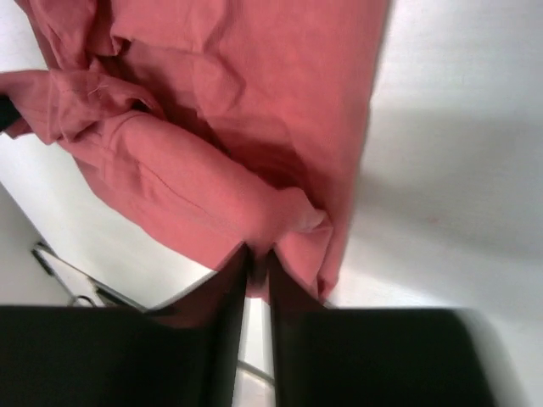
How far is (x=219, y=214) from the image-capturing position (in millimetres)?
152

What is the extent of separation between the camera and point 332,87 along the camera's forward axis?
14.2 centimetres

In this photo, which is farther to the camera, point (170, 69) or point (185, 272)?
point (185, 272)

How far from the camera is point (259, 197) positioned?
0.14 meters

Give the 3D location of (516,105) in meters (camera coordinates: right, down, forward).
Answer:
(0.086, -0.036, 0.116)

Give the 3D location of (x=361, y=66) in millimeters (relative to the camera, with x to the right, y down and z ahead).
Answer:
(36, -57, 133)

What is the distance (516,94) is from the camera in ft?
0.37

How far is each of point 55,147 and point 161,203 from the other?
23.3 cm

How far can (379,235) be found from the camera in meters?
0.19

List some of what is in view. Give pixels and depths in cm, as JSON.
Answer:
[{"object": "pink shirt", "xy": [238, 127], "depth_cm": 18.1}]

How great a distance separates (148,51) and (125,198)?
0.12m

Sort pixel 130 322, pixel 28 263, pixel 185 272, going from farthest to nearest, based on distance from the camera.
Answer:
1. pixel 28 263
2. pixel 185 272
3. pixel 130 322

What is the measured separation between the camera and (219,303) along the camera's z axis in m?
0.08

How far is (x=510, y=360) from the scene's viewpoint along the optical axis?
0.618 ft

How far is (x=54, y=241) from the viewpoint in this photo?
24.85 inches

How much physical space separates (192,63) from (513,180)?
155 mm

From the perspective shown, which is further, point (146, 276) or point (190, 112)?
point (146, 276)
